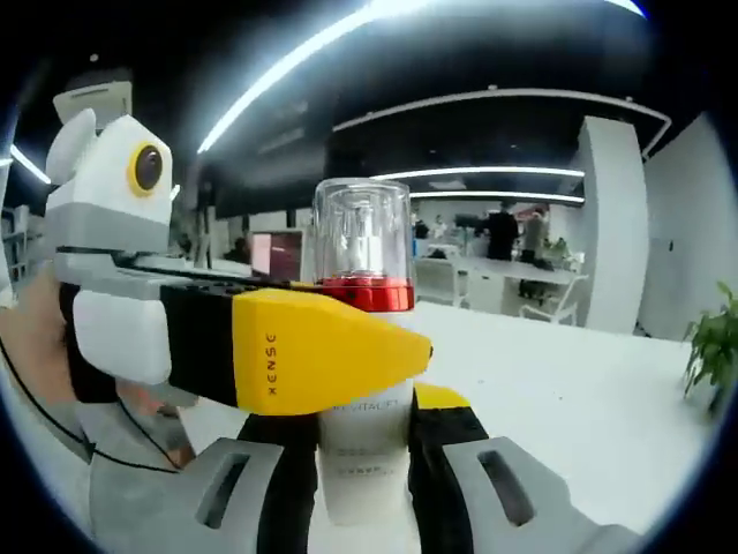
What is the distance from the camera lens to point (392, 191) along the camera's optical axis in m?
0.08

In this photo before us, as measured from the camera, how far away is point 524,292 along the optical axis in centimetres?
229.6

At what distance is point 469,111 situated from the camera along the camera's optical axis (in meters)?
2.39

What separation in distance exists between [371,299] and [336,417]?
4.9cm

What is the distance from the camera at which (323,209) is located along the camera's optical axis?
0.280 feet

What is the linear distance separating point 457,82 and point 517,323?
2.51 meters

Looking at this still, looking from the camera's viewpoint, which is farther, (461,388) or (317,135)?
(461,388)

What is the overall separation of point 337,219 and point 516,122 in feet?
11.81

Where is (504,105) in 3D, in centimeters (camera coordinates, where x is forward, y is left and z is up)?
(204.6, -168.3, 208.6)

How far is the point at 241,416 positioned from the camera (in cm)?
41.8

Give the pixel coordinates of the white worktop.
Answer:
(578, 403)

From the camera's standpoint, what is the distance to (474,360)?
65.4cm

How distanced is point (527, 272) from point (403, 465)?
2712mm

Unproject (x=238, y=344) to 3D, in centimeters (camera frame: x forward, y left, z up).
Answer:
(4.4, 2.6, -1.4)

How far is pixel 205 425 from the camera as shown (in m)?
0.36

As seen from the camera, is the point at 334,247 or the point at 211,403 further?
the point at 211,403

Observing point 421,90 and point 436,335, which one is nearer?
point 436,335

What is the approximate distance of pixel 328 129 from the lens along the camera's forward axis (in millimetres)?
459
